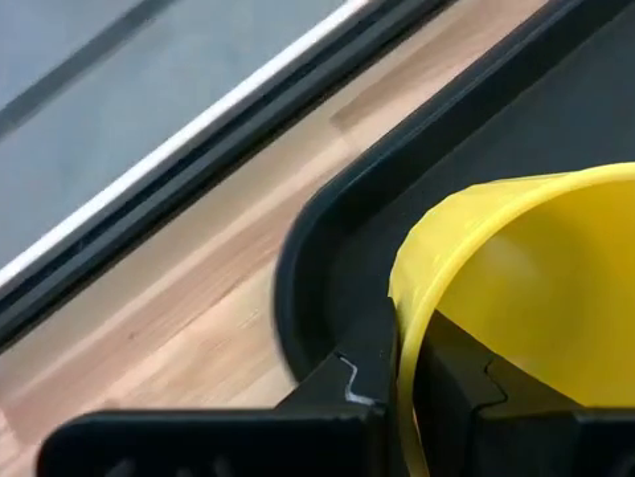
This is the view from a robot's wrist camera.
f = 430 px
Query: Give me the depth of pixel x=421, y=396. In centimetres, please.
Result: 8.2 centimetres
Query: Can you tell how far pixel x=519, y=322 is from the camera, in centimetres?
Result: 13.6 centimetres
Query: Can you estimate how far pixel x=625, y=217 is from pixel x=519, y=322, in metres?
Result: 0.049 metres
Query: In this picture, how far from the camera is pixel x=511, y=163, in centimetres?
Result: 19.5 centimetres
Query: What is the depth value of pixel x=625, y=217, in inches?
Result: 4.0 inches
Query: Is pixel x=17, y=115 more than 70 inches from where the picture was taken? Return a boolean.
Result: false
